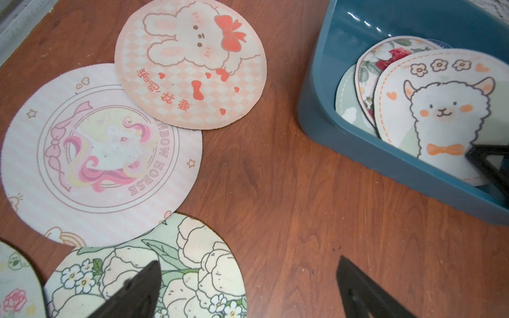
> For the unicorn coaster @ (102,154) to reach the location of the flower coaster @ (199,270), what distances along the camera's left/right, up/down and forward/back are needed? I need it in cm.
9.7 centimetres right; 10.5 centimetres down; 0.5 centimetres back
> in the frame, does the flower coaster @ (199,270) sit left or right of the alpaca coaster @ (440,109)?
left
> Hey, can you tell me whether the rabbit coaster @ (190,63) is to the left of the gripper? True or false?
true
> do the fingertips overshoot the rabbit coaster @ (190,63) when the gripper goes 10 centimetres forward? True or false?
false
> Should the flower coaster @ (199,270) go down or up in the frame in order to reach the rabbit coaster @ (190,63)?
up
